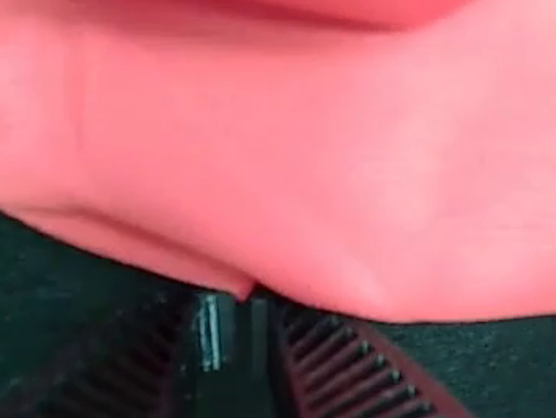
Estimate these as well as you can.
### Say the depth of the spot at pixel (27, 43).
About 10.3cm

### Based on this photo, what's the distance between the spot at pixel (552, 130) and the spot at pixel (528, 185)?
About 1.0cm

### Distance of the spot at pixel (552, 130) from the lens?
About 12.1cm

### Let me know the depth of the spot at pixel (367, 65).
About 11.3cm

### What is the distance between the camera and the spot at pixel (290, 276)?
About 11.8cm

